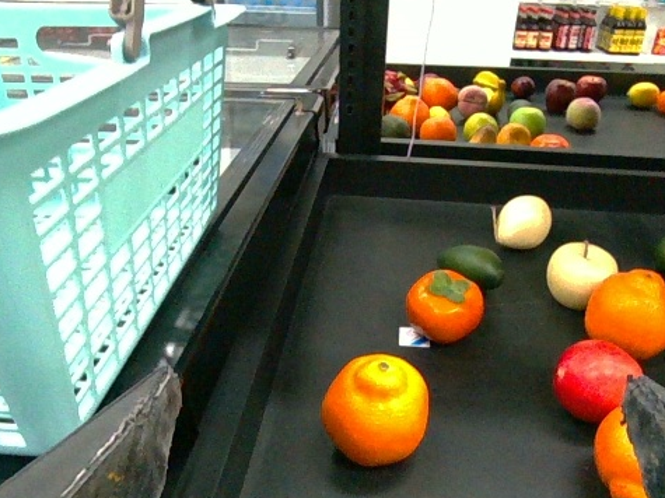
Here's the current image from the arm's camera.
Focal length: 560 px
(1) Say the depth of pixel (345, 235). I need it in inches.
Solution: Approx. 33.9 in
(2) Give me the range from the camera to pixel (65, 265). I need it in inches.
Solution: Approx. 10.9 in
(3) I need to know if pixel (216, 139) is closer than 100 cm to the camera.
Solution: Yes
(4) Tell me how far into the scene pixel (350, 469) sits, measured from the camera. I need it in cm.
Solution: Approx. 49.5 cm
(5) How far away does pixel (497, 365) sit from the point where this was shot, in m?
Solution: Approx. 0.626 m
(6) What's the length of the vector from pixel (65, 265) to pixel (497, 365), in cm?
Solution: Approx. 49.1 cm
